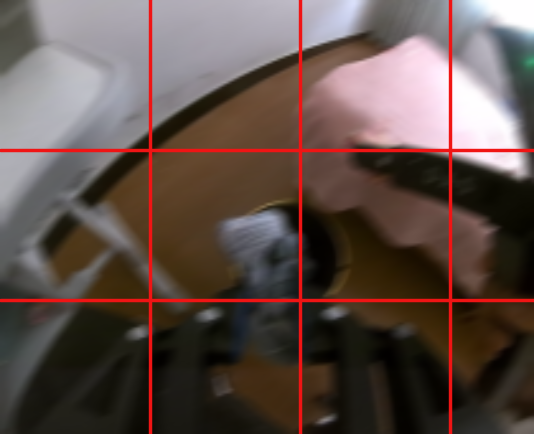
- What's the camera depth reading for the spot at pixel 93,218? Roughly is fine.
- About 418 mm.
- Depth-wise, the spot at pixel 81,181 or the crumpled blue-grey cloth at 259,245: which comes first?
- The crumpled blue-grey cloth at 259,245.
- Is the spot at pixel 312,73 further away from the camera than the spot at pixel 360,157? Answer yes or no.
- Yes.
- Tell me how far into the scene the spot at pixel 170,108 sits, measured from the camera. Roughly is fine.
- About 770 mm.
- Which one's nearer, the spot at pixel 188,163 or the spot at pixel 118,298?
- The spot at pixel 118,298.
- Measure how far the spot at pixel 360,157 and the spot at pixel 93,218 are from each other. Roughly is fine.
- About 541 mm.
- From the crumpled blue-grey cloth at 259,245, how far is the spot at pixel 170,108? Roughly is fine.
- About 881 mm.
